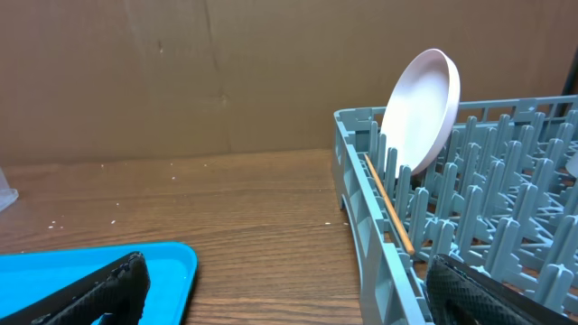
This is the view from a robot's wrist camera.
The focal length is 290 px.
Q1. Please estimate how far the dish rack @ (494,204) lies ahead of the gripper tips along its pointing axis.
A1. 24 cm forward.

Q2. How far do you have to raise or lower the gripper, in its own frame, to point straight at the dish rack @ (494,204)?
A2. The TCP, moving up or down in the gripper frame to center on the dish rack @ (494,204), needs to go 13 cm down.

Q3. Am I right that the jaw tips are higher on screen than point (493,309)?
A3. Yes.

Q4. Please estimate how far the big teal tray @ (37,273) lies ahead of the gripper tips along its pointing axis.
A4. 19 cm forward.

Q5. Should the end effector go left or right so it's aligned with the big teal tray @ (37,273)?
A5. Pretty sure it's left.

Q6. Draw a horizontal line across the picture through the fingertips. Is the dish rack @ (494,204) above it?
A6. Yes.

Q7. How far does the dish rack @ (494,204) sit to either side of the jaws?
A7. 26 cm to the right, roughly.

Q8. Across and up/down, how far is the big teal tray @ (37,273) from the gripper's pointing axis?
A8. Shift 31 cm to the left and 20 cm down.

